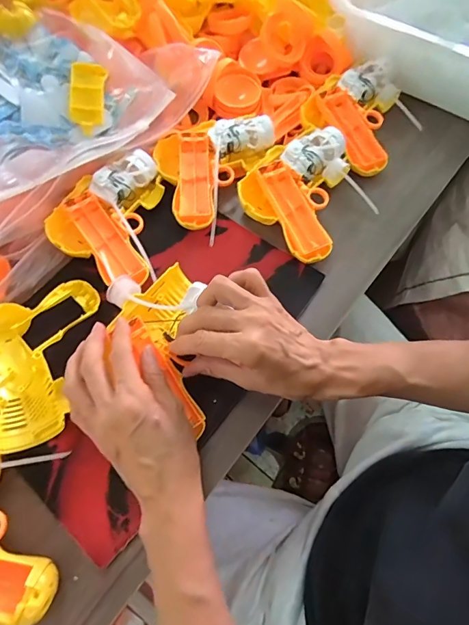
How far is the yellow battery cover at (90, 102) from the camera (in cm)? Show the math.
Edges: (91, 62), (86, 135)
Physical size ≈ 7.6 cm
Apparent size = √((91 − 86)² + (135 − 62)²) = 73 px
Focal length ≈ 380 px
Depth = focal length × physical size ÷ apparent size = 380 × 7.6 ÷ 73 = 39.6 cm
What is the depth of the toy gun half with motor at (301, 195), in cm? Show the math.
Edges: (247, 216), (343, 135)
Physical size ≈ 13.9 cm
Apparent size = √((343 − 247)² + (216 − 135)²) = 126 px
Depth = focal length × physical size ÷ apparent size = 380 × 13.9 ÷ 126 = 41.9 cm
